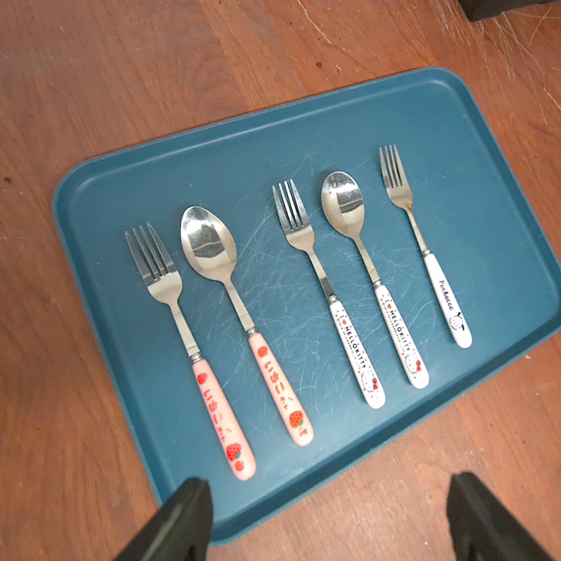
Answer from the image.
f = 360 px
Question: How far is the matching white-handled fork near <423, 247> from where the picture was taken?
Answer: 31.8 cm.

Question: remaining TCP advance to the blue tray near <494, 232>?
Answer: 26.7 cm.

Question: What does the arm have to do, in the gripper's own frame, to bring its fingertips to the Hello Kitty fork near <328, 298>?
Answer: 0.4 cm to the left; 5.3 cm down; 18.7 cm forward.

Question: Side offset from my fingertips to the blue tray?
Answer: 15.5 cm to the right.

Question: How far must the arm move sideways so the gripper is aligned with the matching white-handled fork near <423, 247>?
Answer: 8.0 cm to the right.

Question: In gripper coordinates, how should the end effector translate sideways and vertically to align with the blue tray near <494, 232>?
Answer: 15.5 cm to the right; 2.9 cm down.

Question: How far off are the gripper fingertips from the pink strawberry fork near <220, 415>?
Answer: 17.2 cm.

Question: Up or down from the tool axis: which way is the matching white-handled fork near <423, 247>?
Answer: Down.

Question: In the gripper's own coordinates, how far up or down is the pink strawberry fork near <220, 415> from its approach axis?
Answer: 9.9 cm down.

